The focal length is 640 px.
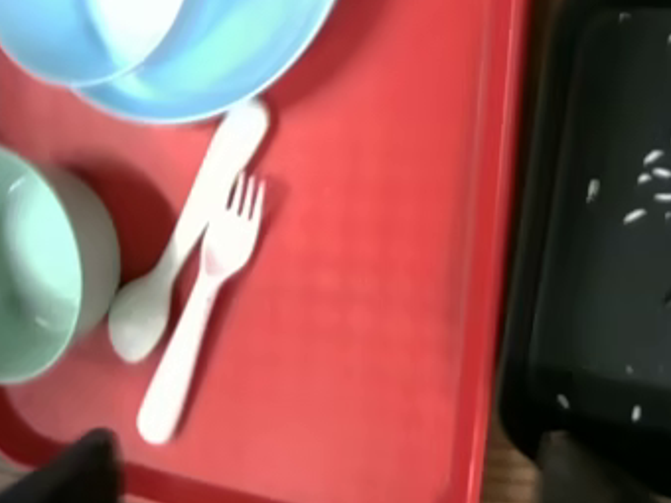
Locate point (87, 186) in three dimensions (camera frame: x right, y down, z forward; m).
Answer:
(-0.127, -0.033, 0.325)

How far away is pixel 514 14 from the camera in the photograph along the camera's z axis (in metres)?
0.238

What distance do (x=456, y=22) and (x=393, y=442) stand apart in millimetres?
190

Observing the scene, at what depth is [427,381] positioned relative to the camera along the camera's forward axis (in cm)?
29.3

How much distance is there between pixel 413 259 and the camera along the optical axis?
0.286m

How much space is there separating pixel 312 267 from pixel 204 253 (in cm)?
5.4

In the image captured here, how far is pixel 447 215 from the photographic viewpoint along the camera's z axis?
0.277 meters

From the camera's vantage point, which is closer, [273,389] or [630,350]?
[630,350]

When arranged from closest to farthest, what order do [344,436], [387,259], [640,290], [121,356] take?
[640,290]
[387,259]
[344,436]
[121,356]

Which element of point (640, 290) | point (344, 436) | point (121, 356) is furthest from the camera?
point (121, 356)

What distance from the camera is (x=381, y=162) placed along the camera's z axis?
0.930ft

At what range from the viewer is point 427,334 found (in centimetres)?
28.9

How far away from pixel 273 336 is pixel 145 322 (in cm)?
7.0

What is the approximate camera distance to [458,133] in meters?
0.270

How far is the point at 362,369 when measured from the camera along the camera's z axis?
302mm

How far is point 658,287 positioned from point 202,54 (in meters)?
0.225

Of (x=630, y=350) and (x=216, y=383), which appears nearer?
(x=630, y=350)

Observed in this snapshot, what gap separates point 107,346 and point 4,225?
9.1cm

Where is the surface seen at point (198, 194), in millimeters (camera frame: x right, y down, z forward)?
(-67, -28, 310)

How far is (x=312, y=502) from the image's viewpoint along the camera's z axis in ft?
1.059

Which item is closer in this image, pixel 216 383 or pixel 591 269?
pixel 591 269

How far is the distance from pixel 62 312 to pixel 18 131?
10.4 cm

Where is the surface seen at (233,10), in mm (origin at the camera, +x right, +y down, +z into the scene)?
(-47, -112, 292)
